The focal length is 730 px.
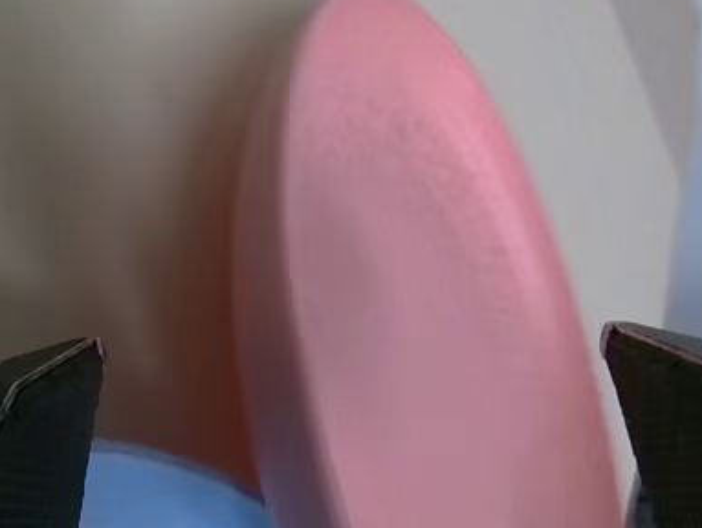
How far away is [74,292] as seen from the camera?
0.432ft

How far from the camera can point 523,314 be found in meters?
0.264

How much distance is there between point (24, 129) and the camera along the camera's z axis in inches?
5.16

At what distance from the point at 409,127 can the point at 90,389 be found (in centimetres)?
15.6

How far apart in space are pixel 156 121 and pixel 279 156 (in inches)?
1.20

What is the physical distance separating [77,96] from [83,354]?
2.84 inches

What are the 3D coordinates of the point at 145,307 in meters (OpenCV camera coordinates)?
(-0.042, 0.009, 0.143)

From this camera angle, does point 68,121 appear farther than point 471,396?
No

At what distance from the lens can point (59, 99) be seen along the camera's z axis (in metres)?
0.139

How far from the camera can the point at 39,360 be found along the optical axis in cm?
8.2

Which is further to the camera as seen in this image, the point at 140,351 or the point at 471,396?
the point at 471,396

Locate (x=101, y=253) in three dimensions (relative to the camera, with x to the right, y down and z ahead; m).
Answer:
(-0.049, -0.002, 0.138)

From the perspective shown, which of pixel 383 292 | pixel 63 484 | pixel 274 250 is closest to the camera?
pixel 63 484

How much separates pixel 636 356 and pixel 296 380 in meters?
0.056

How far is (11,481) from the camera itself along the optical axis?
66 millimetres

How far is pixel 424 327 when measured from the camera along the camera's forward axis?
22.1cm

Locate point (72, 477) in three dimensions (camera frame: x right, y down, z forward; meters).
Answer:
(-0.034, 0.026, 0.083)

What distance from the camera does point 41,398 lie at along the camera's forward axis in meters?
0.075

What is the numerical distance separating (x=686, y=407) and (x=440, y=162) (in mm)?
163

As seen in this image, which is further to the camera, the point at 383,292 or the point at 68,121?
the point at 383,292

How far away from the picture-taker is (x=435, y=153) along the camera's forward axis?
238mm

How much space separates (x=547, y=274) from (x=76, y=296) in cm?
18.5

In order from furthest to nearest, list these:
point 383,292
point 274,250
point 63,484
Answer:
1. point 383,292
2. point 274,250
3. point 63,484
